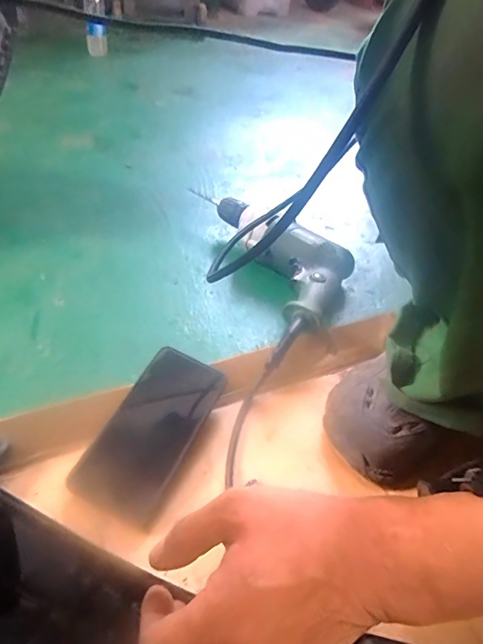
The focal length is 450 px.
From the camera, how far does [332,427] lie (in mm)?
435

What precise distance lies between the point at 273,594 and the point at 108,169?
0.84 meters

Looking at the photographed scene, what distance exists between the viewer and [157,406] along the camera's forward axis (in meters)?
0.43

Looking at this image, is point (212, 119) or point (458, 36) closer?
point (458, 36)

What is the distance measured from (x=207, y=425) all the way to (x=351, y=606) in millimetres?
243

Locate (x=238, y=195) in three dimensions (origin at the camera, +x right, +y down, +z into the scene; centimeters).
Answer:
(-0.5, -24.6, 87.1)

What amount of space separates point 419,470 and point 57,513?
0.33 m

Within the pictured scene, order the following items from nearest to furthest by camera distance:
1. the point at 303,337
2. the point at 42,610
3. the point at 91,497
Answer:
1. the point at 42,610
2. the point at 91,497
3. the point at 303,337

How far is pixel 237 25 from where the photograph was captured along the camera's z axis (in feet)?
7.48

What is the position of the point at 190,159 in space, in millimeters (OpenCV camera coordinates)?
(-105, -336, 930)

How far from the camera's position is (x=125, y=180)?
33.74 inches

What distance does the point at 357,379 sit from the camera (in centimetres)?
45.9

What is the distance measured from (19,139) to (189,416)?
81.1cm

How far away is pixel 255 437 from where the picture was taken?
1.458 feet

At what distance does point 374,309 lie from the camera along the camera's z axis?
24.58 inches

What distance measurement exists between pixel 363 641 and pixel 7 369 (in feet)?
1.41

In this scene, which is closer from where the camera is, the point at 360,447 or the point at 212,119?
the point at 360,447

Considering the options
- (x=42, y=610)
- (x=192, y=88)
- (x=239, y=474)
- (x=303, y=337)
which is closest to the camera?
(x=42, y=610)

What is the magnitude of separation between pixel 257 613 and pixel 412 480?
25.7 centimetres

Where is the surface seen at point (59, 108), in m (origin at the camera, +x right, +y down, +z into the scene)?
(-0.449, -0.524, 1.106)

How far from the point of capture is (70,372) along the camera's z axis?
495 mm

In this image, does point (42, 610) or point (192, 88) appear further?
point (192, 88)

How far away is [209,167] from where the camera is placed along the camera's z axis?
3.012 ft
